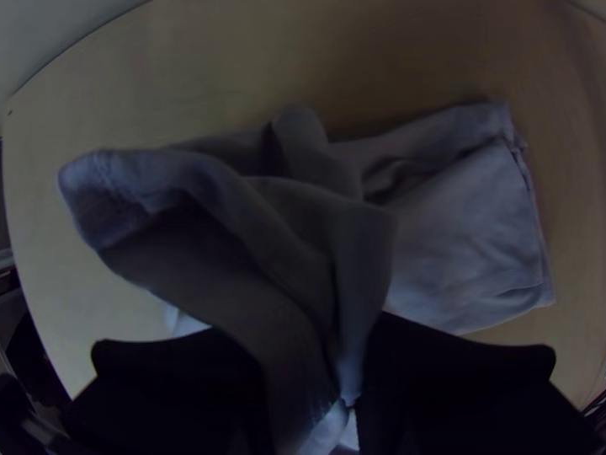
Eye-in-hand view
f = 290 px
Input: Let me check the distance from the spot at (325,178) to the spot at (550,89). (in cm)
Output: 34.1 cm
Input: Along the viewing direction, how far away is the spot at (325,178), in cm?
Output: 14.7 cm
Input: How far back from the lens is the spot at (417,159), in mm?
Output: 212 mm
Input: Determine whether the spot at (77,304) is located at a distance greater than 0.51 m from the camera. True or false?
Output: False
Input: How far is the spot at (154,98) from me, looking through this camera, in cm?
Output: 22.3 cm
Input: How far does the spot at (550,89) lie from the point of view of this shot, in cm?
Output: 23.3 cm
